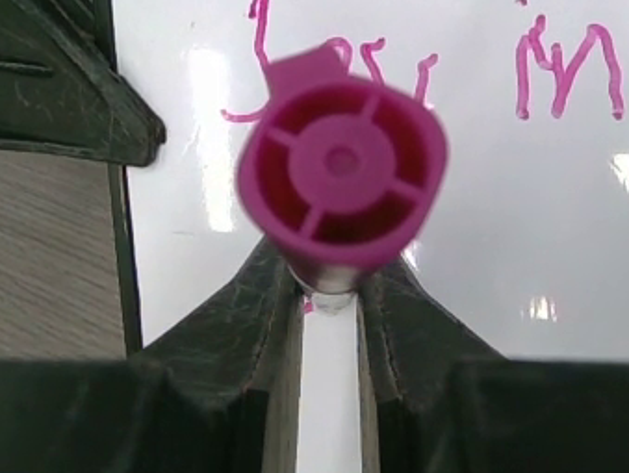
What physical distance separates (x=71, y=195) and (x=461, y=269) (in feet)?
0.682

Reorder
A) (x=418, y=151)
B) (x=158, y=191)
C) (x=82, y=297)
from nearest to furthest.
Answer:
(x=418, y=151) → (x=158, y=191) → (x=82, y=297)

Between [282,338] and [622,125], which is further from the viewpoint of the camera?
[622,125]

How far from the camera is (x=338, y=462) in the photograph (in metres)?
0.223

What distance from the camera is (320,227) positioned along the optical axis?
64 mm

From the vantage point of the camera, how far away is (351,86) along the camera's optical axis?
0.209ft

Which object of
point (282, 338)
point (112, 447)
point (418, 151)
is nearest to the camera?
point (112, 447)

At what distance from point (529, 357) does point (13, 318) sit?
0.743 feet

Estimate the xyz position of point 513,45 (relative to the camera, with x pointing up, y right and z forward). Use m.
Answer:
(0.046, 0.048, 0.168)

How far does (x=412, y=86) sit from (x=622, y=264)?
0.068 m

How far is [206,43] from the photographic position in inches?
7.61

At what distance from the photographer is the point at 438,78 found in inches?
6.94

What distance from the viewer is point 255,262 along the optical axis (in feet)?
0.401

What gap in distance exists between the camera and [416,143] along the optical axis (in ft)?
0.207

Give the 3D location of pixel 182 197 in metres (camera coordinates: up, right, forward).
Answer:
(0.011, -0.038, 0.210)

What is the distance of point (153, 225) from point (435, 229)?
83mm

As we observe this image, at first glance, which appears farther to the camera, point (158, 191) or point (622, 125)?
point (158, 191)

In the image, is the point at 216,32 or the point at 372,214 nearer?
the point at 372,214

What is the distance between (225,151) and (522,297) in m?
0.088

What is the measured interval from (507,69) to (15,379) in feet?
0.509

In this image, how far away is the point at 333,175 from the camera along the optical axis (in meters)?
0.064

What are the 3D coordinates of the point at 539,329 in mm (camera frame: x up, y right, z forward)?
(-24, 58, 189)

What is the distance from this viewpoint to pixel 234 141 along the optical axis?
199mm
